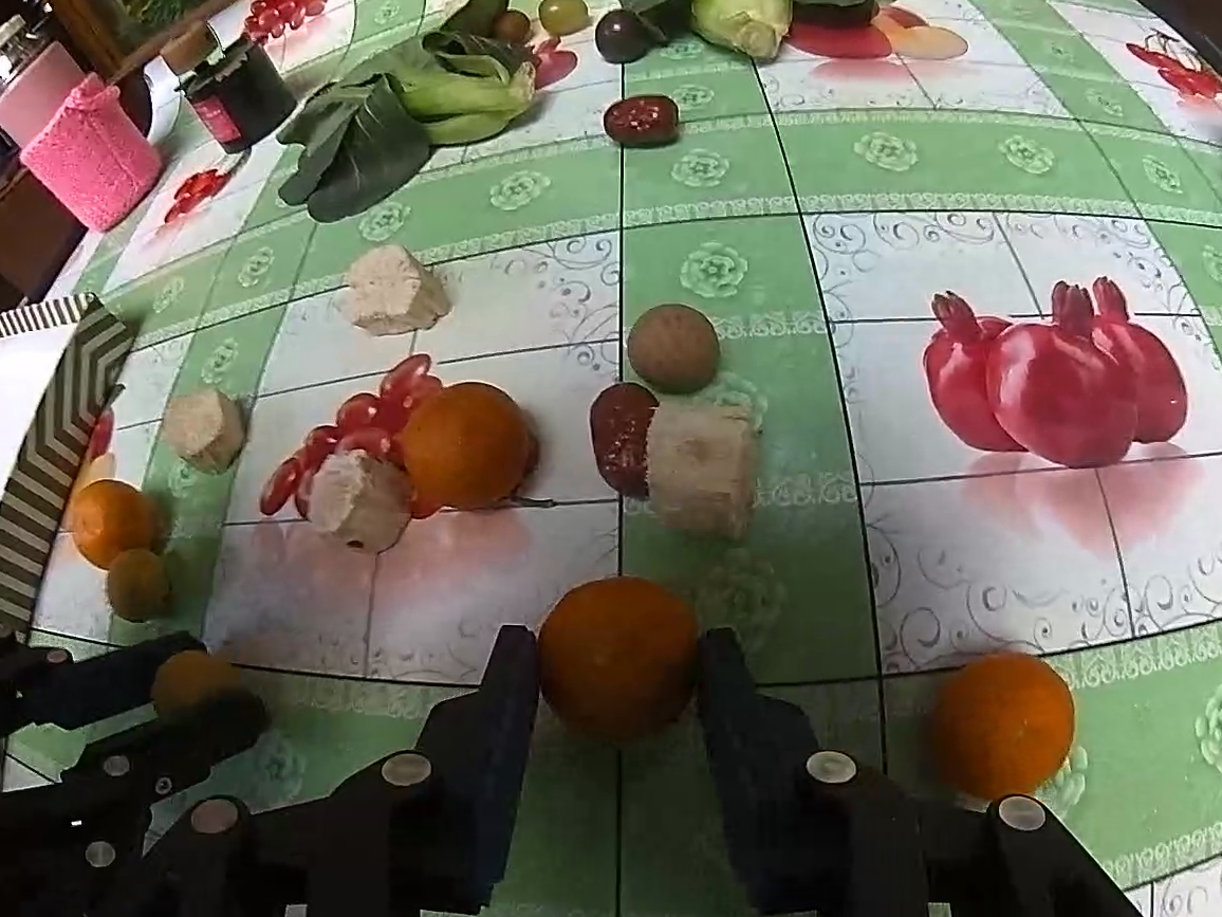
- Does the small round brown fruit located at [674, 344] measure less than 3.4 centimetres from side to side? True or false?
= true
- The orange located at [615, 649] — depth? (Unit: cm) Roughly is fine. Just the number.
= 11
- How far is the small round brown fruit located at [674, 344] from where the picture was taken? (Unit: cm) Roughly is fine. Just the number.
= 15
